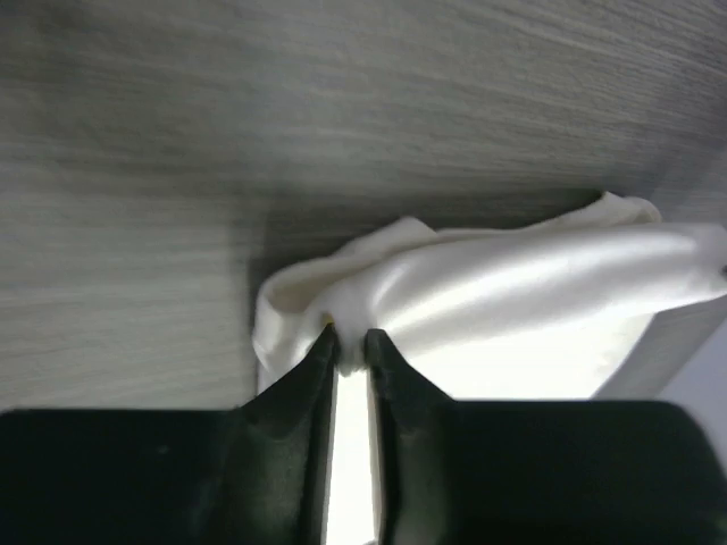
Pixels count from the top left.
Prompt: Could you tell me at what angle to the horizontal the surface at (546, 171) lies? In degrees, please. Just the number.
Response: 0

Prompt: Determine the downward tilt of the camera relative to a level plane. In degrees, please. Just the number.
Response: 42

